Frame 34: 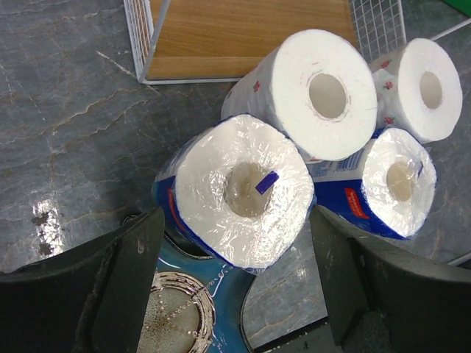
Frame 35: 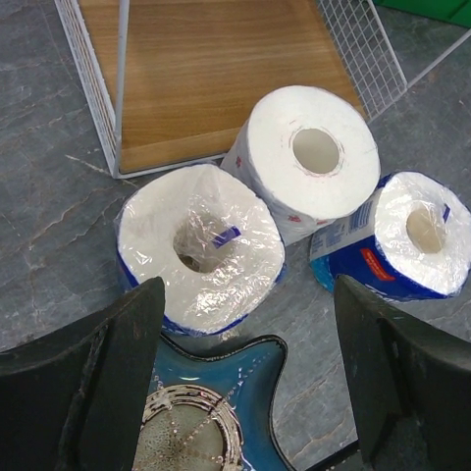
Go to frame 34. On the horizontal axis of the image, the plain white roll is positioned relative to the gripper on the right.
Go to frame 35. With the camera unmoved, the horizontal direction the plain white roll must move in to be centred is left.
